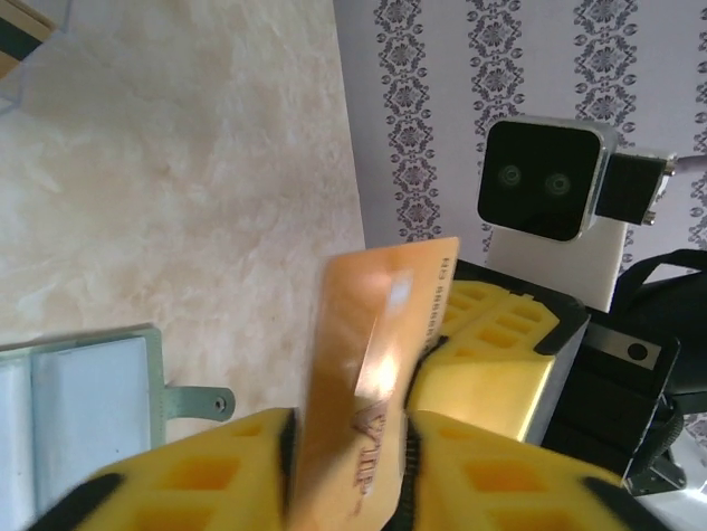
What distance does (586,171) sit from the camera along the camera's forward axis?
153 millimetres

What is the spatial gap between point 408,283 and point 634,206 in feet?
0.36

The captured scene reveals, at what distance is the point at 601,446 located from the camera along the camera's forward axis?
15.4 cm

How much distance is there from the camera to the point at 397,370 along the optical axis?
0.320 feet

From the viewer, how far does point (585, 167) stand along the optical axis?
0.15 m

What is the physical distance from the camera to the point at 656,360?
0.505 ft

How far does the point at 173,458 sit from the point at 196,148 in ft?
1.00

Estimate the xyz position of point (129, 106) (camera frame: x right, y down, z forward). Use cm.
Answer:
(-14.3, -10.1, 27.7)

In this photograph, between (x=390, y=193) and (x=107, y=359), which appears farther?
(x=390, y=193)

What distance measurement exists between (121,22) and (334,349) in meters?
0.29

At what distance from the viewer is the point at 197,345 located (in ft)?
1.07

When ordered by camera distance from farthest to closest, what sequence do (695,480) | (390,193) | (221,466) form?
(390,193), (695,480), (221,466)

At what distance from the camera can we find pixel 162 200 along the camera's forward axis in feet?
0.98

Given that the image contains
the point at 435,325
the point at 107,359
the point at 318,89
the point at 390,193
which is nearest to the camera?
the point at 435,325

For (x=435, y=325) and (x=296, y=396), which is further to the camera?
(x=296, y=396)

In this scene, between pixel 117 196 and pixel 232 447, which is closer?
pixel 232 447

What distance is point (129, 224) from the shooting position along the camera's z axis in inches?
10.73

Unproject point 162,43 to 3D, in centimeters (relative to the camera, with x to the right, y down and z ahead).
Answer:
(-13.4, -15.6, 30.5)

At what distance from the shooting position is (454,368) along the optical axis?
0.11 meters

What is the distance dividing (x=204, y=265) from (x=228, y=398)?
0.11 metres

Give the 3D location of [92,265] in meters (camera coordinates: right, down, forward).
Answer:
(-0.150, 0.000, 0.248)

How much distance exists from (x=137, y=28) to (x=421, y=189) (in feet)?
1.57

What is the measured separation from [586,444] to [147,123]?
304 millimetres
